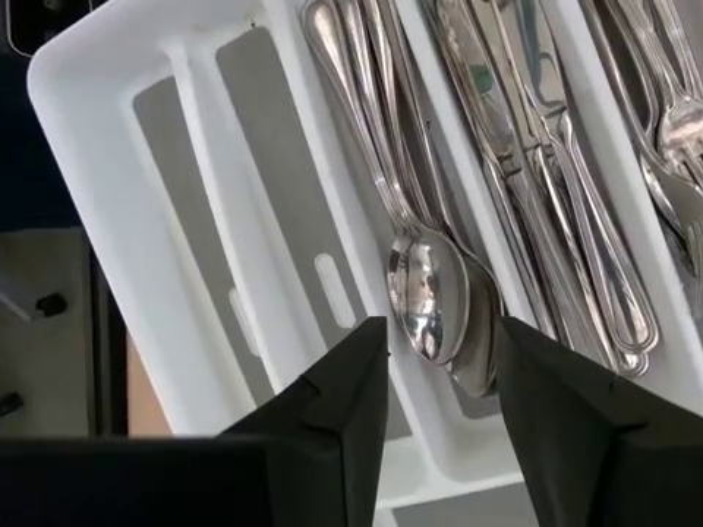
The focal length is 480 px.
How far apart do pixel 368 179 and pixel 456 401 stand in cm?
11.9

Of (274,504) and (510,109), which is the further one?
(510,109)

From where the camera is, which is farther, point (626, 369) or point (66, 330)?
point (66, 330)

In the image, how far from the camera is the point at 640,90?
7.20 inches

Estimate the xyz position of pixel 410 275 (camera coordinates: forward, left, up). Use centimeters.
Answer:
(20.8, -2.7, -0.5)

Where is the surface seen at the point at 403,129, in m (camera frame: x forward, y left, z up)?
(0.221, -0.025, 0.063)

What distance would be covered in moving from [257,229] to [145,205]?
0.07 metres

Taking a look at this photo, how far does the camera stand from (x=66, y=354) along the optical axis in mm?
1354

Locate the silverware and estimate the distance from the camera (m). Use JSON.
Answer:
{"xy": [545, 192], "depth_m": 0.203}

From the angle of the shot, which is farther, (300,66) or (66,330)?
(66,330)

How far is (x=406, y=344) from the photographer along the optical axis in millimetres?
217

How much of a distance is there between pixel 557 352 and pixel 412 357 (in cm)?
13.8

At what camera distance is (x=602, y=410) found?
60 mm

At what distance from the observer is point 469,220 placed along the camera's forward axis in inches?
8.19

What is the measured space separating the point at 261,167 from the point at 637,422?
234mm

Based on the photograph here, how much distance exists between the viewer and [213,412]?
0.27 metres

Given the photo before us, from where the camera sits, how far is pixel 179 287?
0.28 metres

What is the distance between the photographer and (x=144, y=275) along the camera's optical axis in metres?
0.26
